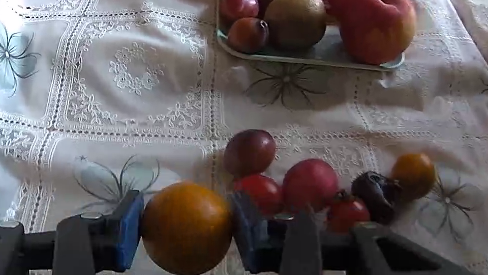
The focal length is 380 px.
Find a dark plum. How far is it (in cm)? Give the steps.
Location: (249, 151)
Edge pixels: (222, 159), (276, 145)
Size in pixels = sqrt((276 - 222)^2 + (159 - 145)^2) = 56 px
Physical size: about 4.0 cm
Depth = focal length * physical size / size in pixels = 380 * 4.0 / 56 = 27.1 cm
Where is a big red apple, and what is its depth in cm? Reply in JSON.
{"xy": [376, 20], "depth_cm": 28.4}
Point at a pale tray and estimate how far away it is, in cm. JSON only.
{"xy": [316, 56], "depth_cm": 33.0}
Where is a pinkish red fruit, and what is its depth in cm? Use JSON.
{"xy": [310, 184], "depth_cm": 24.5}
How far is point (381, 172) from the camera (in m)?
0.278
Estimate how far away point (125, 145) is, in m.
0.292
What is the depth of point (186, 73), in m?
0.324
